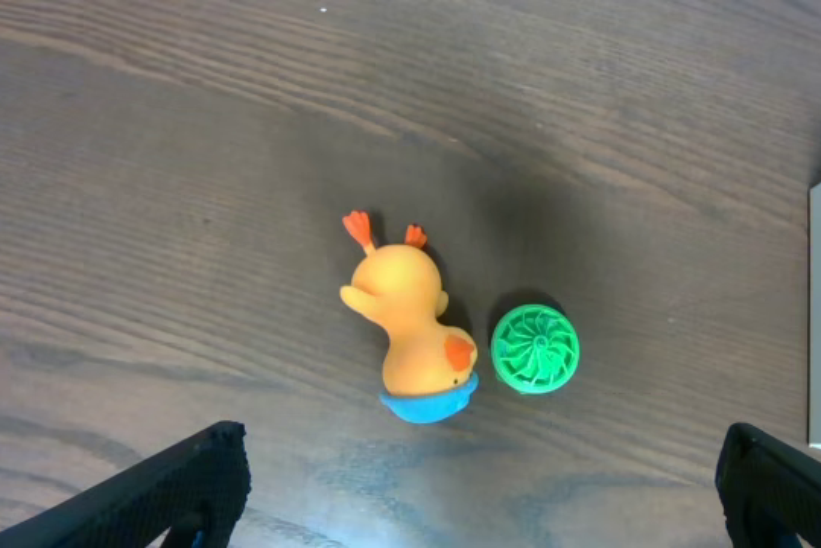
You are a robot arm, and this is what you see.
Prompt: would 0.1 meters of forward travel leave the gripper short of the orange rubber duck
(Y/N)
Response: Y

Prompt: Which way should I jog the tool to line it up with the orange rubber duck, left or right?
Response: left

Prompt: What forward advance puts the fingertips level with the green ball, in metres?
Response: 0.165 meters

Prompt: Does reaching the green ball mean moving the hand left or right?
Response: right

